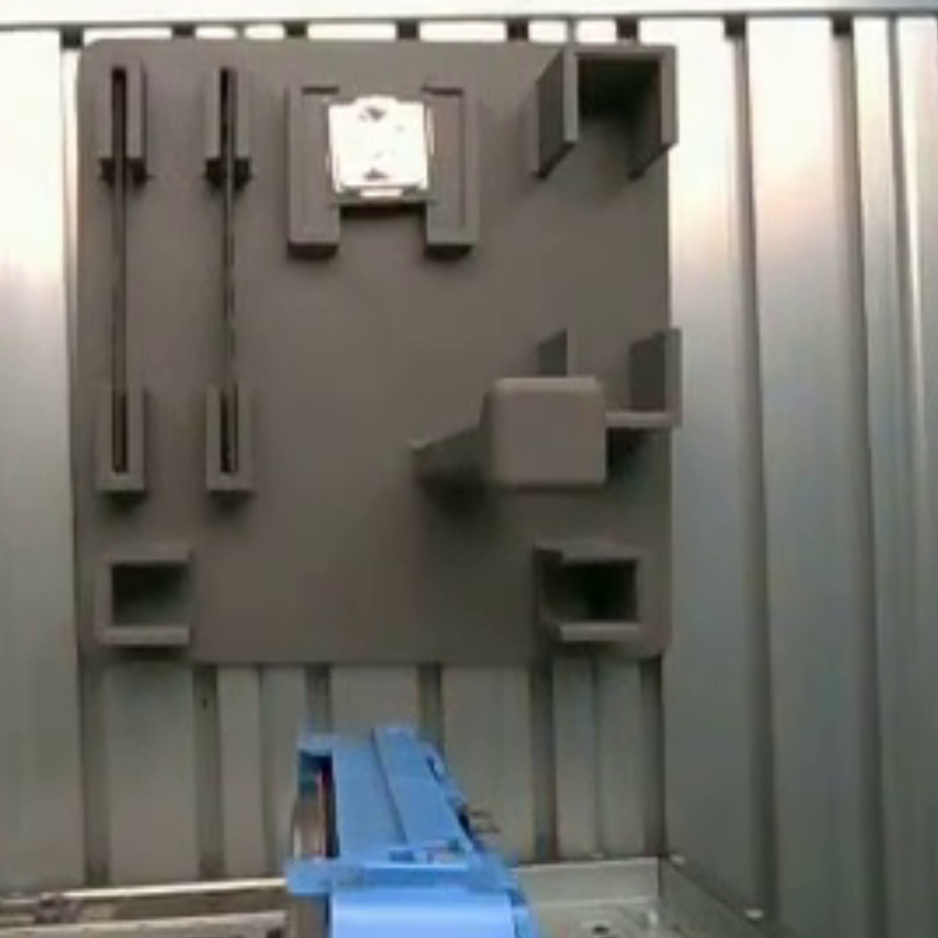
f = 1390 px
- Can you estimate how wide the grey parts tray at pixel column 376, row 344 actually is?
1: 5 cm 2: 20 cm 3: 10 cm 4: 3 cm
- 2: 20 cm
